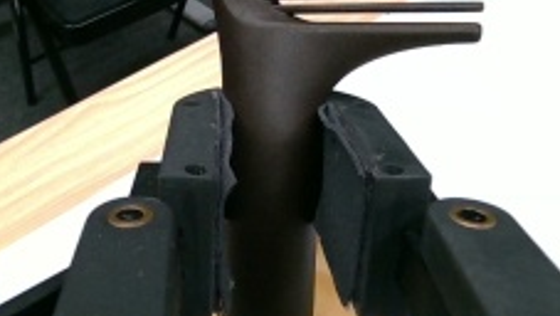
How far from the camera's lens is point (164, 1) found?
3.061ft

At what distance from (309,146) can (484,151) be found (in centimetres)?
21.1

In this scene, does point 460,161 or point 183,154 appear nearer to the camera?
point 183,154

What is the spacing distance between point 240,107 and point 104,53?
4.903 feet

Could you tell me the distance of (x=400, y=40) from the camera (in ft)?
0.325

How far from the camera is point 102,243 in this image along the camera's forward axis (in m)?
0.067

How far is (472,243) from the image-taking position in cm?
7.1

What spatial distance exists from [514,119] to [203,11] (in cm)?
134.4

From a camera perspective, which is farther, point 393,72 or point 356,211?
point 393,72

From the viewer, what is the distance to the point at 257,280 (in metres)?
0.106

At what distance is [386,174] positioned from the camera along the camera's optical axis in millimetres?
81

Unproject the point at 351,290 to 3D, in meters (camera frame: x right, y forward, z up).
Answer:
(0.011, 0.088, -0.021)

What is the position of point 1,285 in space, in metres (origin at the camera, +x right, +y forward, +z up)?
(-0.127, 0.236, -0.058)

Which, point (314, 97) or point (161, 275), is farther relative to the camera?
point (314, 97)

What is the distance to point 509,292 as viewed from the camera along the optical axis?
0.063 meters

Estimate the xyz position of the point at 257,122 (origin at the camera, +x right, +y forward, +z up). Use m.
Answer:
(-0.004, 0.100, 0.007)

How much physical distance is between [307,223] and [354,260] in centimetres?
2.2

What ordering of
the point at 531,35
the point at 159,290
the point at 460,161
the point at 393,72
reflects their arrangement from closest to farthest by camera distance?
the point at 159,290 < the point at 460,161 < the point at 393,72 < the point at 531,35

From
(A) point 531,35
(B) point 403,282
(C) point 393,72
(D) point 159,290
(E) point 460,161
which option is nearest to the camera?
(D) point 159,290

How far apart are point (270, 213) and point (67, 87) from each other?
93.1 cm

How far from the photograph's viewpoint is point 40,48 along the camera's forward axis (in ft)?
4.424

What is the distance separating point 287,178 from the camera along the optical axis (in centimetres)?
10.2

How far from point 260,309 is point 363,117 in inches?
1.69
